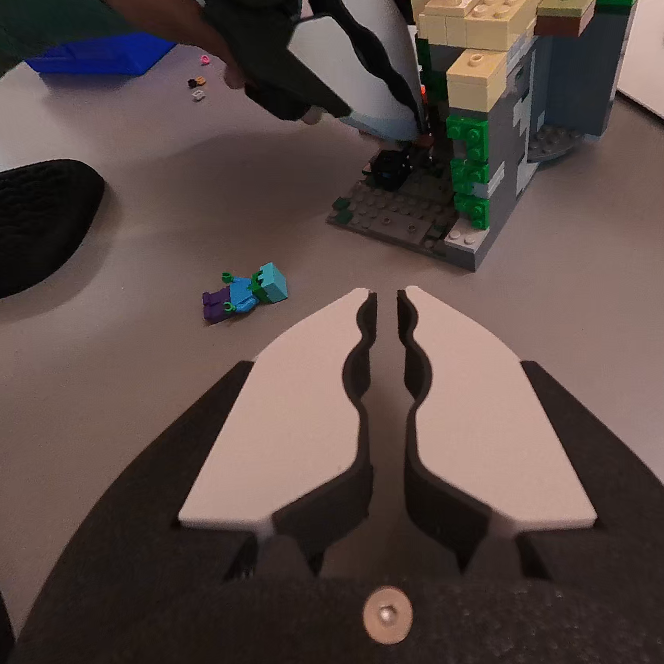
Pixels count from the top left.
please estimate depth for the spot at pixel (363, 241)
I need it in centimeters. No need to be exact.
Answer: It's about 23 cm away.
Find the distance between the spot at pixel (89, 144) and the camera. I need it in centimeters. No need to be exact.
Answer: Its depth is about 40 cm.
What's nearer the camera in this picture, the spot at pixel (626, 433) or the spot at pixel (94, 21)?
Answer: The spot at pixel (626, 433), it seems.
